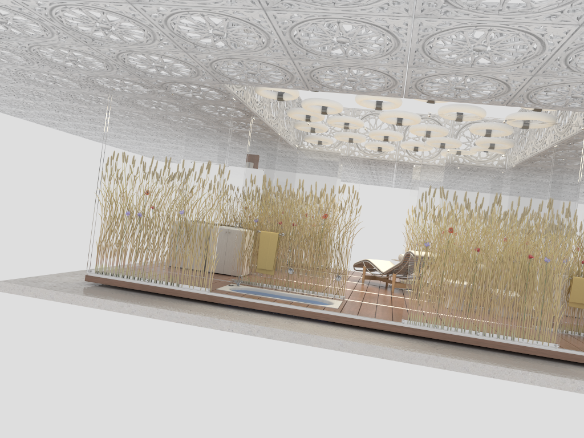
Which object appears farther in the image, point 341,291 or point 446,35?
point 341,291

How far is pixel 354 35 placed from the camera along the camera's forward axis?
4.50 meters

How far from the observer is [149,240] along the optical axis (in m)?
6.83

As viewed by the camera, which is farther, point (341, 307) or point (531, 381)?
point (341, 307)

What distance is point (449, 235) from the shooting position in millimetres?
6113

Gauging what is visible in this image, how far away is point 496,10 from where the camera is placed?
3.66m

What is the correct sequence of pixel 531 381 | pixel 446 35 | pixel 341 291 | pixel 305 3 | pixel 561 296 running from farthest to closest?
pixel 341 291 → pixel 561 296 → pixel 531 381 → pixel 446 35 → pixel 305 3

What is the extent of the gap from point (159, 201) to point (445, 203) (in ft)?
12.2

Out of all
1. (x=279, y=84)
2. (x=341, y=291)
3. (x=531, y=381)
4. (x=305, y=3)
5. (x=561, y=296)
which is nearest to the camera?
(x=305, y=3)

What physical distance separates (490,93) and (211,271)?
403cm

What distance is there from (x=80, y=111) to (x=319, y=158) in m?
6.00

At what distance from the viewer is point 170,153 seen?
22.3 feet

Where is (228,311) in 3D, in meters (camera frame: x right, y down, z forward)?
(-0.80, 1.18, 6.41)

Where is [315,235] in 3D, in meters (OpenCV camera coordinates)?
(0.36, 0.25, 7.68)

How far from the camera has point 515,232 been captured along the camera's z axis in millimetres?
5970

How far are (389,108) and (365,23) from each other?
3.82m

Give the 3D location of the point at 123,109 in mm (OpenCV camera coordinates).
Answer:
(-2316, -1501, 6949)

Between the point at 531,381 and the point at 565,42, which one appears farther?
the point at 531,381

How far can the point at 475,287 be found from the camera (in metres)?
6.04

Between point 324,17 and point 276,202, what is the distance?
12.8ft

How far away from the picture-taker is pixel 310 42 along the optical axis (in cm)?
659

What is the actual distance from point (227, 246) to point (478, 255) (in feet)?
13.8

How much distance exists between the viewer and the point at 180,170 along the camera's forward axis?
6.78 metres
